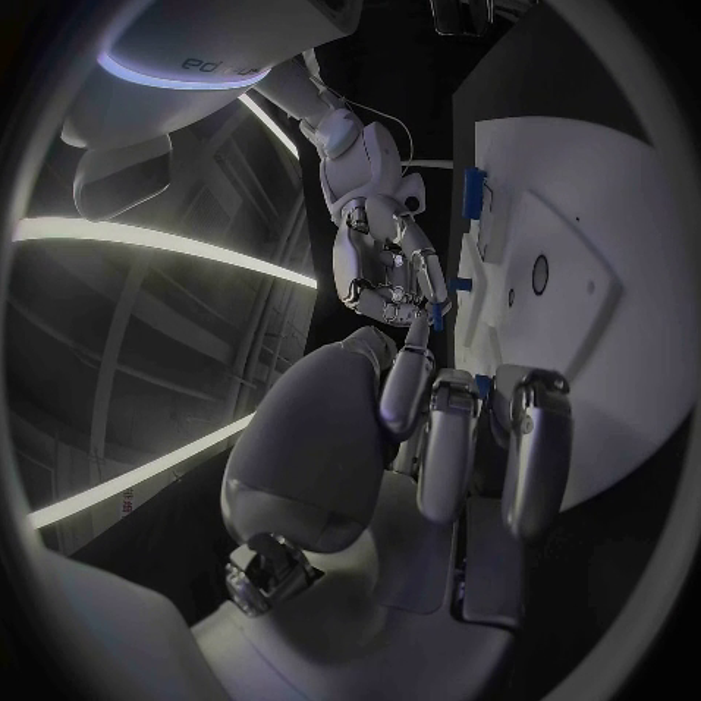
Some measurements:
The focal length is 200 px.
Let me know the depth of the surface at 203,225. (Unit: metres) 1.753 metres.
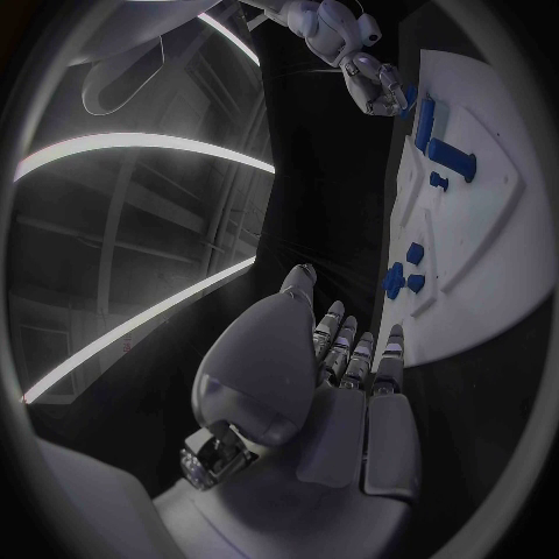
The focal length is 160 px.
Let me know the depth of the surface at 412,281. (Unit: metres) 0.141 metres.
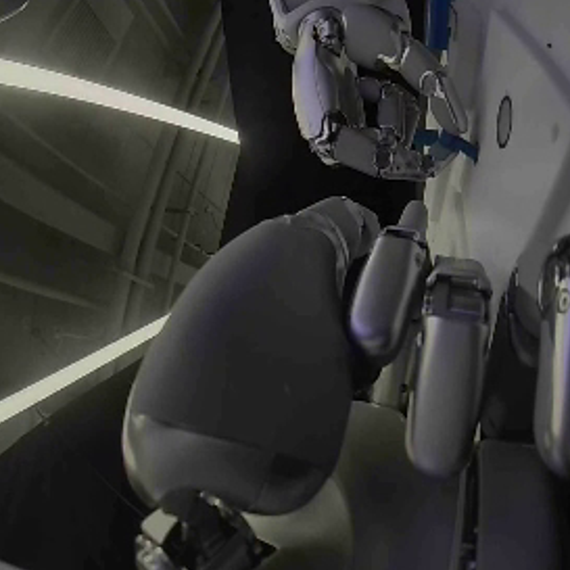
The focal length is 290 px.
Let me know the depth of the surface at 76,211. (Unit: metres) 2.022 metres.
